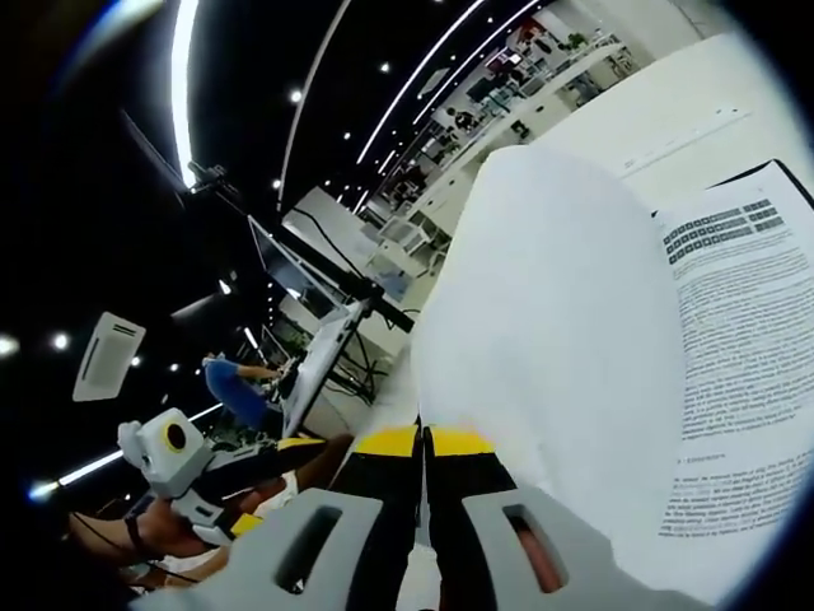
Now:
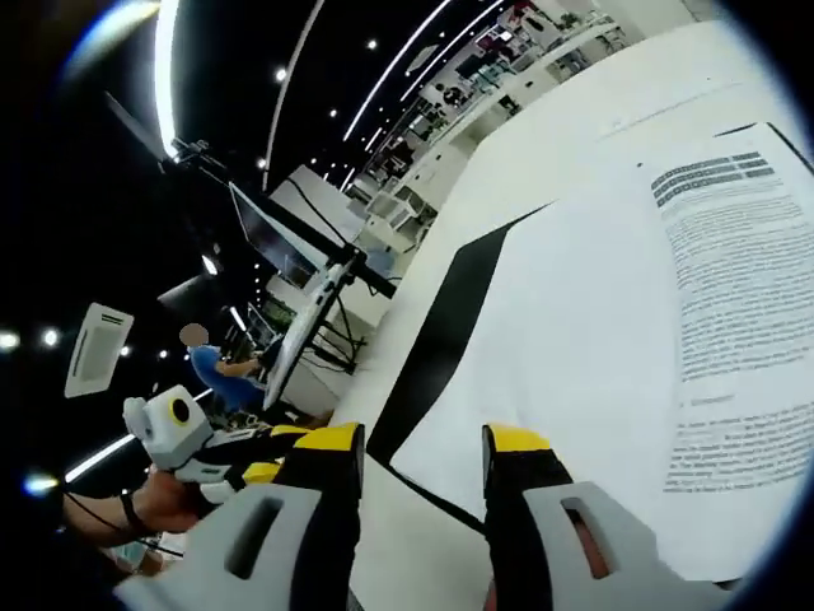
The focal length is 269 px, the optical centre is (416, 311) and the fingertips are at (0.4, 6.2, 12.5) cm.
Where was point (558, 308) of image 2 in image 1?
[568, 351]
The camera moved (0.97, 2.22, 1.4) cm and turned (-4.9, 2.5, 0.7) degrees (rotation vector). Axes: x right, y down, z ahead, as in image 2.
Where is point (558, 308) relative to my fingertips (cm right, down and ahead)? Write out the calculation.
Same point in image 1: (568, 351)
Lens distortion: too large to triangulate
Depth by eye ≈ 17.8 cm
Right of the camera ≈ 10.4 cm
Down from the camera ≈ -0.2 cm
Offset = (right, down, depth) - fingertips = (10.4, -0.2, 17.8) - (0.4, 6.2, 12.5) = (10.0, -6.4, 5.3) cm
Would the fingertips close on that exact spot? no
